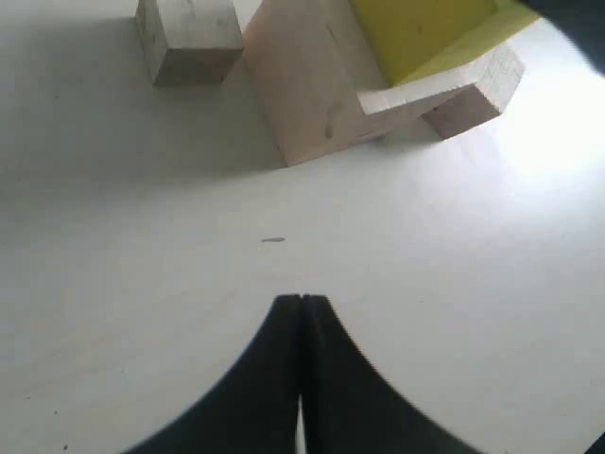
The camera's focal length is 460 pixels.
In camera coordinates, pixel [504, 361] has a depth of 31.1 centimetres.
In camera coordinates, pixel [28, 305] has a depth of 19.7 centimetres.
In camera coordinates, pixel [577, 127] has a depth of 40.6 centimetres.
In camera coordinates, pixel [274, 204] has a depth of 25.9 centimetres.
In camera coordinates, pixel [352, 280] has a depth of 27.1 centimetres.
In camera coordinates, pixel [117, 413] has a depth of 20.4 centimetres.
